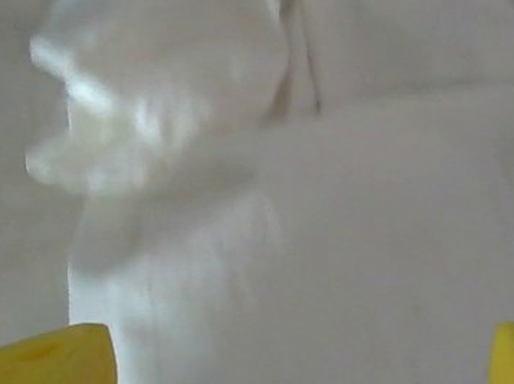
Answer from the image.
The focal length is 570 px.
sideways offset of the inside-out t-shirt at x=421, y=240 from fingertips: right 7 cm
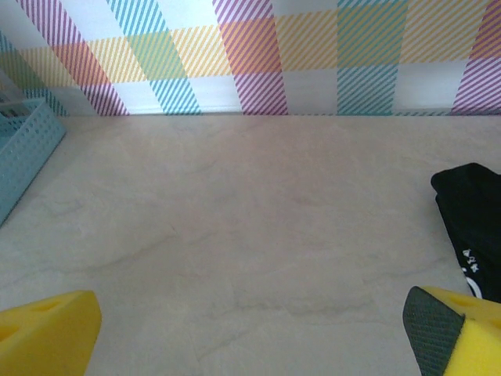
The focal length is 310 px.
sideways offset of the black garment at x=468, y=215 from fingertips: right 23 cm
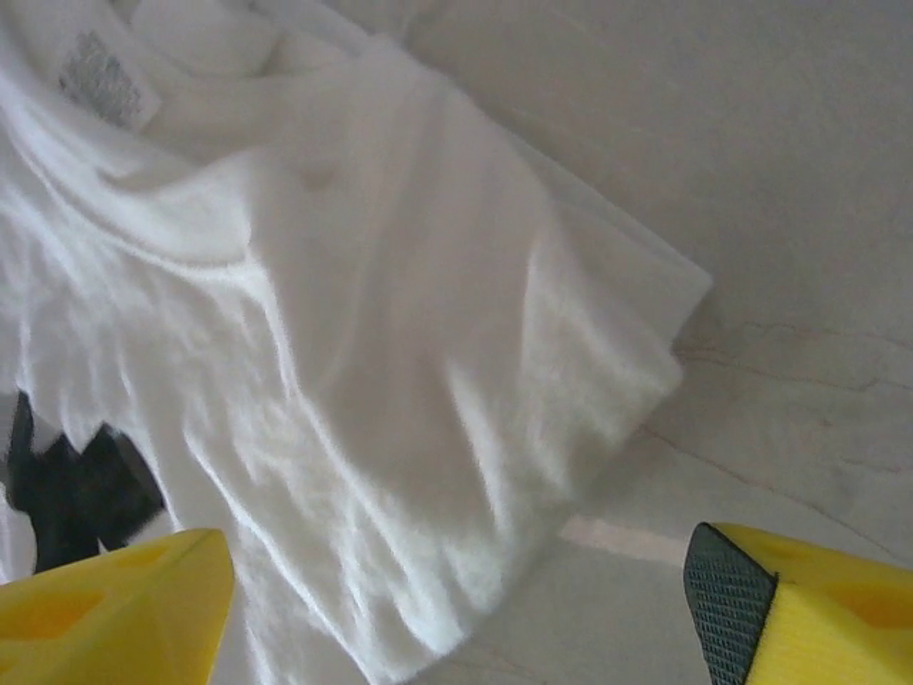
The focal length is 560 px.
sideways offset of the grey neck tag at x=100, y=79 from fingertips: left 9 cm
